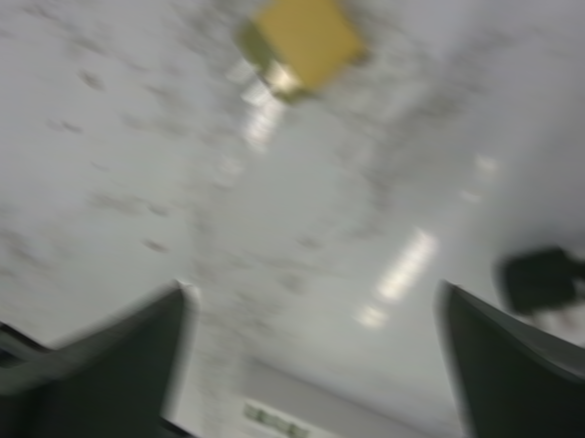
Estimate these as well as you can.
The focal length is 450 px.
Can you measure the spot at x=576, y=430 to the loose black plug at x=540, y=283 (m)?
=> 0.152
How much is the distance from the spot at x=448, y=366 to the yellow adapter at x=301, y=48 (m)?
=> 0.201
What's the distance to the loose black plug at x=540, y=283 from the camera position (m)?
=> 0.202
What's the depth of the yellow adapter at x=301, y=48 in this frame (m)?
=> 0.202
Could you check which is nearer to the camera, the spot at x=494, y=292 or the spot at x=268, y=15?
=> spot at x=268, y=15
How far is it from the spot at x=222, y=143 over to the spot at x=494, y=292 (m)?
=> 0.173
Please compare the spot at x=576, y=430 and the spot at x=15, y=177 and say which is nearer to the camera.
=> spot at x=576, y=430
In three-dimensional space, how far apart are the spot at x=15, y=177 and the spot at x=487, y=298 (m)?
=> 0.307
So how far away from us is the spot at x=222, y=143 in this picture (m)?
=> 0.258
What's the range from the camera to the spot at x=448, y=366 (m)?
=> 0.269
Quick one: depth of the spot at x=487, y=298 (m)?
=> 0.246
